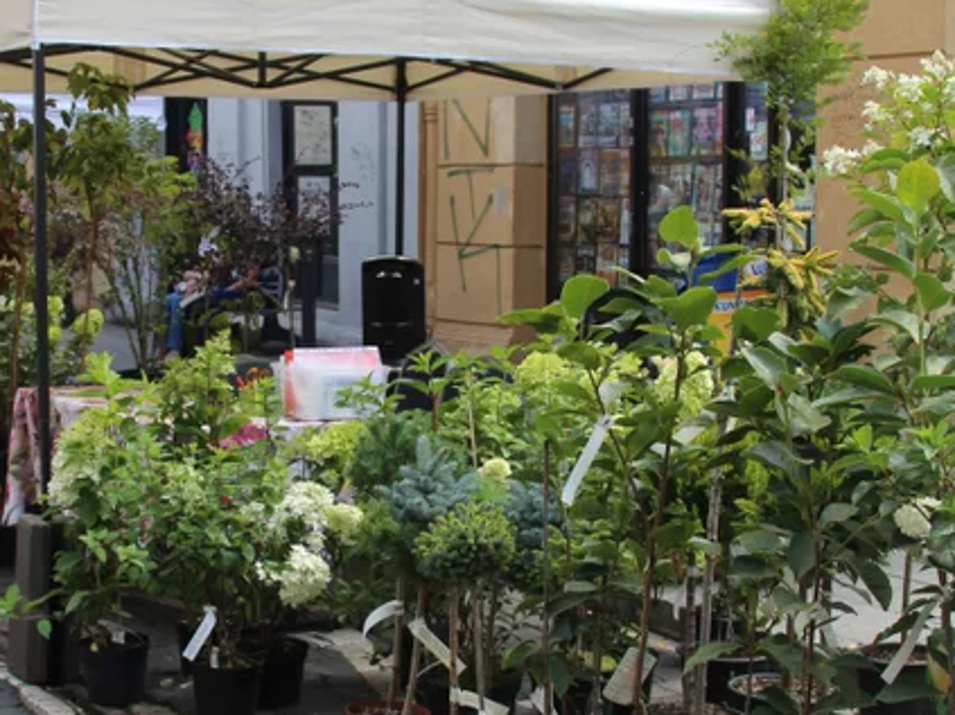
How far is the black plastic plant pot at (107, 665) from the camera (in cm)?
644.1
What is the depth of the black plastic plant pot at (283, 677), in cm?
643.8
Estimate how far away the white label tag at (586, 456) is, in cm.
427.7
